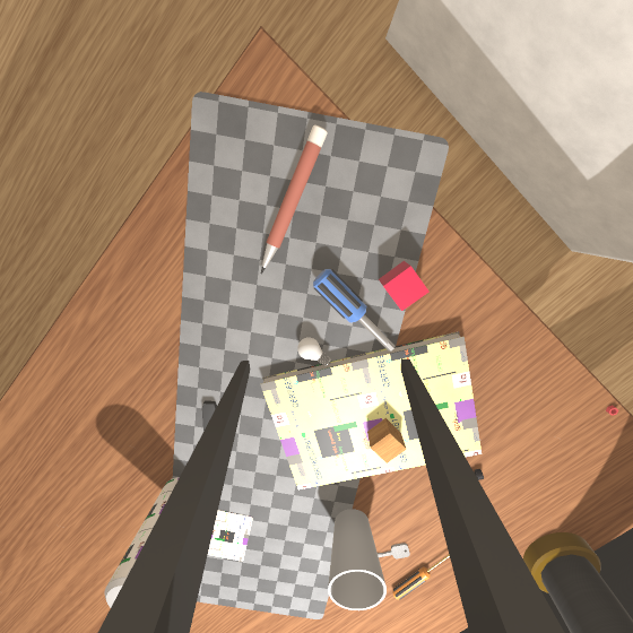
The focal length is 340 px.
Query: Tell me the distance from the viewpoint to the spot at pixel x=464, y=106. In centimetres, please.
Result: ~79.2 cm
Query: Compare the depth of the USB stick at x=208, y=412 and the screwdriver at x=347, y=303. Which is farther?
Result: the USB stick
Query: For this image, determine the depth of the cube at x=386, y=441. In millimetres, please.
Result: ~370 mm
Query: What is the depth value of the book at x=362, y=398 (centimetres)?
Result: ~38.6 cm
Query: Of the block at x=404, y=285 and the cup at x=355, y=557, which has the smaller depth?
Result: the block
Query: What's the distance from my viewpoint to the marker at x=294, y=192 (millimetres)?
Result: ~321 mm
